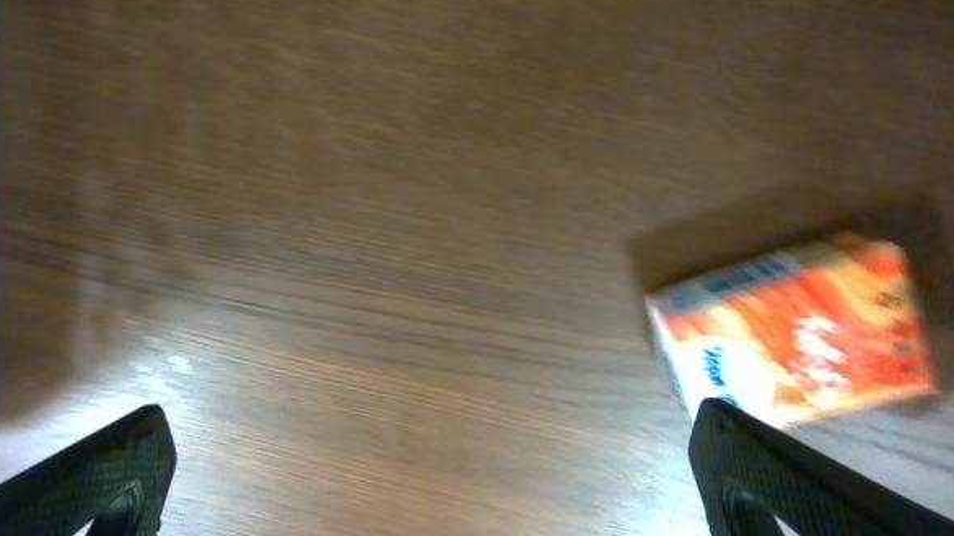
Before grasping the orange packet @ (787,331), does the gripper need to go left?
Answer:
No.
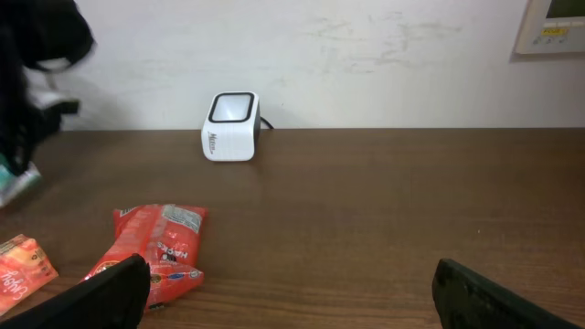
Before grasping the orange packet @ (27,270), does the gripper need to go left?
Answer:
Yes.
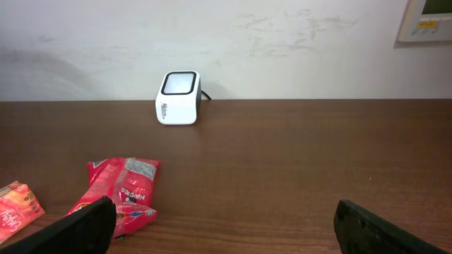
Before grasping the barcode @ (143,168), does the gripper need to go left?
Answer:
Yes.
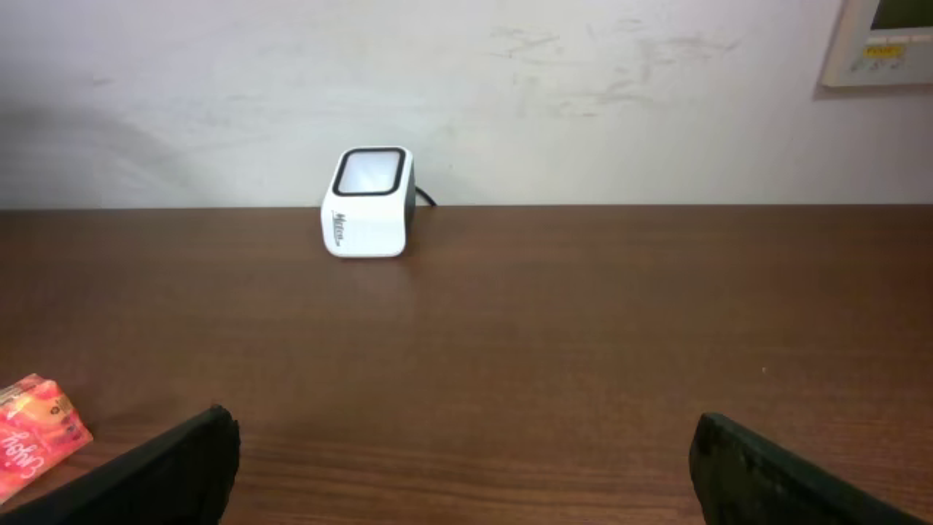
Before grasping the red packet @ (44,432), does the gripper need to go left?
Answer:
Yes.
